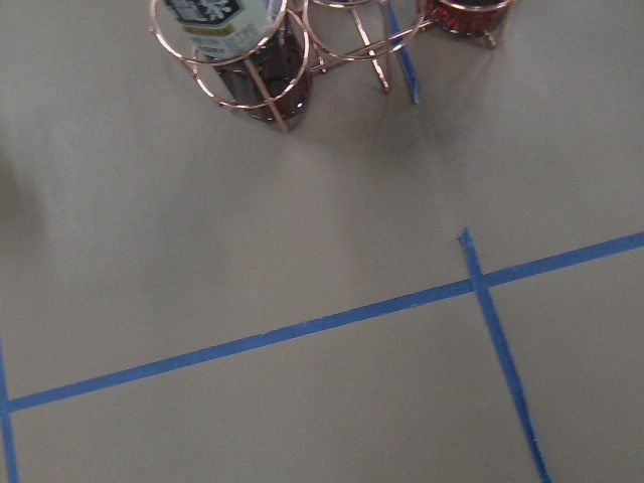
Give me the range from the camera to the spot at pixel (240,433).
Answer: Roughly 354 mm.
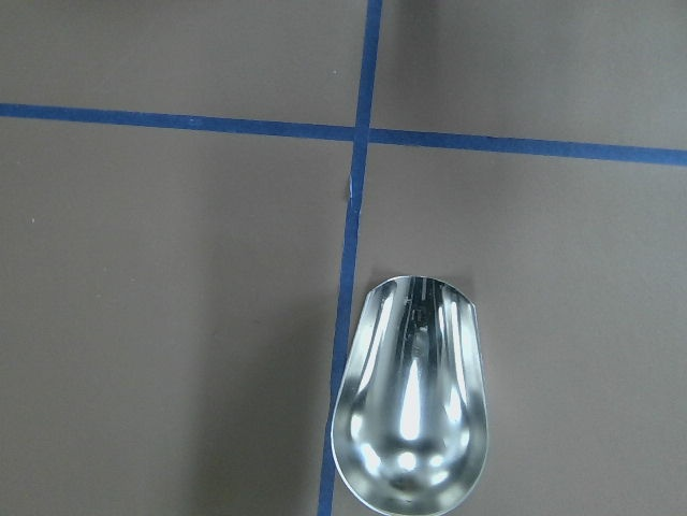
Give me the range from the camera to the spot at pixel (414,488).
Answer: Roughly 314 mm.
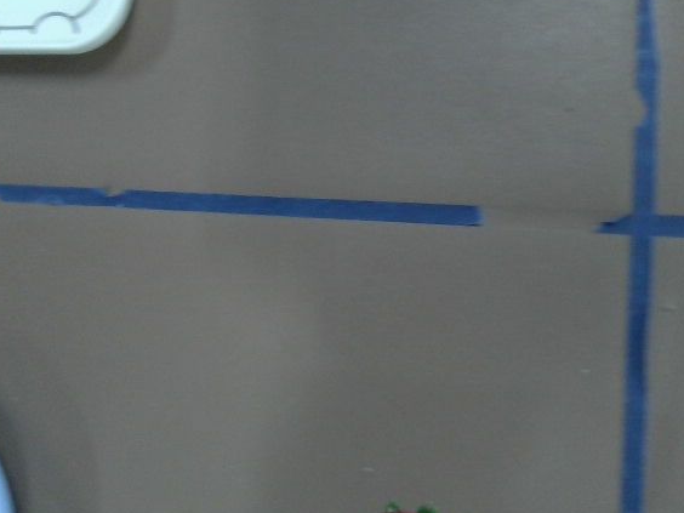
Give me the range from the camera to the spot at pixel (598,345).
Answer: Roughly 252 mm.
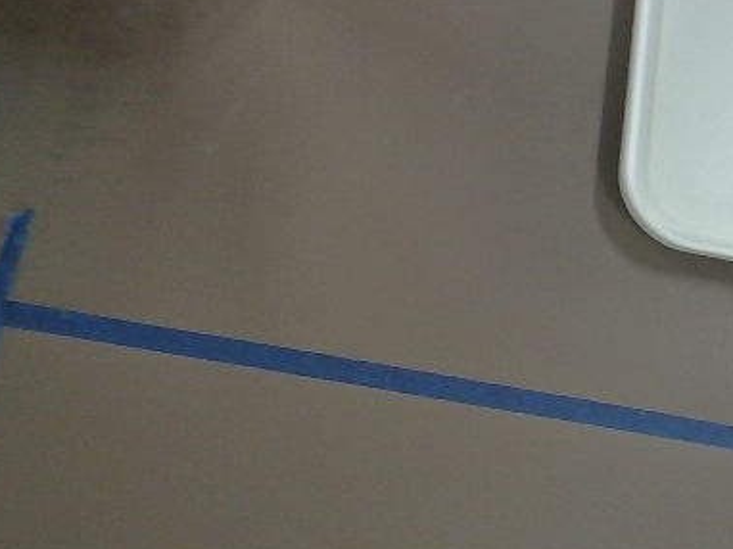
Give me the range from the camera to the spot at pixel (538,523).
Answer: Roughly 352 mm.
